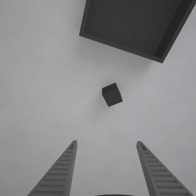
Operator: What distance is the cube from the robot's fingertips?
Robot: Approximately 104 mm.
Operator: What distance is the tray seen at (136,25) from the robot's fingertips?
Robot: Approximately 176 mm.
